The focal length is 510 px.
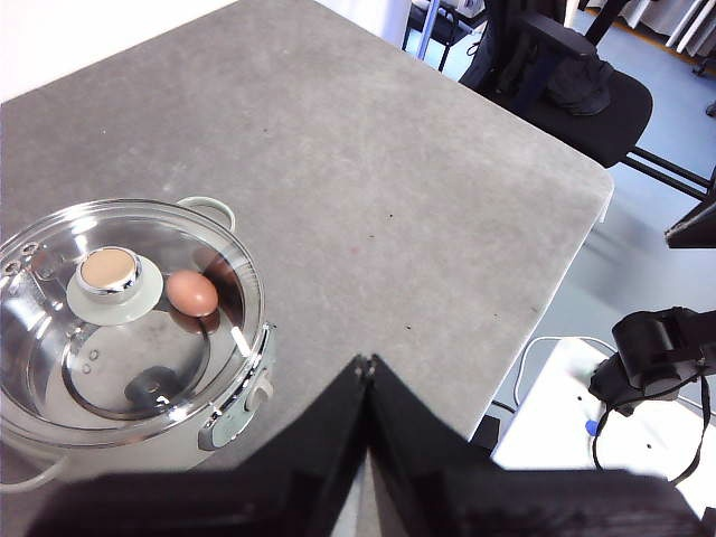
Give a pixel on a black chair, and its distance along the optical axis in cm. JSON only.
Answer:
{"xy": [623, 121], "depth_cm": 152.0}

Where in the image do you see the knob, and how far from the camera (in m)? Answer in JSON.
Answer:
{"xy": [107, 272], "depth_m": 0.388}

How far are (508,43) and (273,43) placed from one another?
0.820 m

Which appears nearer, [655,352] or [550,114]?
[655,352]

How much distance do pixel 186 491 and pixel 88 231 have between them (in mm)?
495

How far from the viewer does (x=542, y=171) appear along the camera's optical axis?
2.790ft

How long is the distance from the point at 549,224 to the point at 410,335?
313 millimetres

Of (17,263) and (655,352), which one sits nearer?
(17,263)

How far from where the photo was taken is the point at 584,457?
1.854ft

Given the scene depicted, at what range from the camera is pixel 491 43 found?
4.913 ft

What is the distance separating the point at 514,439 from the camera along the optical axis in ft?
1.858

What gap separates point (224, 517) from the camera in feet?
0.169

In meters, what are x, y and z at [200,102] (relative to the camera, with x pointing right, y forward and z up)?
(-0.258, 0.796, 0.261)

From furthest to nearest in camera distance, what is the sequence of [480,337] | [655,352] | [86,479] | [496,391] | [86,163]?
1. [86,163]
2. [480,337]
3. [496,391]
4. [655,352]
5. [86,479]

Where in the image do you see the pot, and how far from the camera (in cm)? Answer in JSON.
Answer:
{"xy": [229, 420], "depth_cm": 43.7}

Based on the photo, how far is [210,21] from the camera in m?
0.927

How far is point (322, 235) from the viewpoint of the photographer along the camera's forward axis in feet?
2.264

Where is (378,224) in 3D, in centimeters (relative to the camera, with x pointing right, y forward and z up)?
(1.8, 72.0, 6.4)

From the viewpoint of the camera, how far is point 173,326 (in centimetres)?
53.9

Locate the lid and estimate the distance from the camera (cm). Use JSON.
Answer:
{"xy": [67, 358], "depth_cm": 49.6}

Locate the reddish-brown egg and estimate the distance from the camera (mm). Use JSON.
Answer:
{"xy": [191, 291], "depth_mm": 510}

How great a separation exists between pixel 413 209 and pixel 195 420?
45.4 cm
